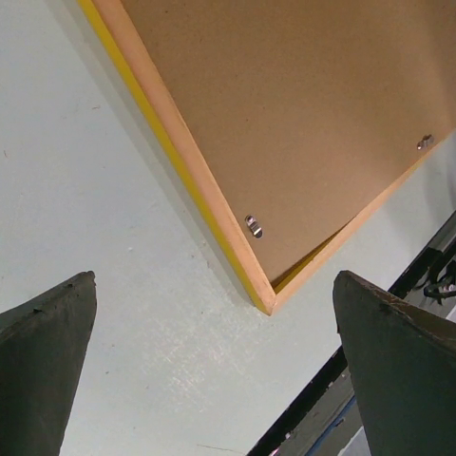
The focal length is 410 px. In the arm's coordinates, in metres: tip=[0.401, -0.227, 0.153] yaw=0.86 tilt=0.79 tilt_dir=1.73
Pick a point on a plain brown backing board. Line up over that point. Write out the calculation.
Plain brown backing board: at (315, 94)
Where the gripper would land: (94, 204)
Error right in the image ≈ 0.185 m
Error up in the image ≈ 0.068 m
Image right, in the arm's axes = (cos(yaw), sin(yaw)) = (cos(0.86), sin(0.86)) = (0.652, 0.758)
Image up, in the arm's axes = (-sin(yaw), cos(yaw)) = (-0.758, 0.652)
Move = error right × image right + error up × image up = 0.185 × (0.652, 0.758) + 0.068 × (-0.758, 0.652) = (0.069, 0.185) m
New position = tip + move = (0.401, -0.227) + (0.069, 0.185) = (0.470, -0.042) m
Length of the move = √(0.069² + 0.185²) = 0.197 m
Lined up to begin with (within 0.02 m)? 0.197 ≥ 0.02, so no
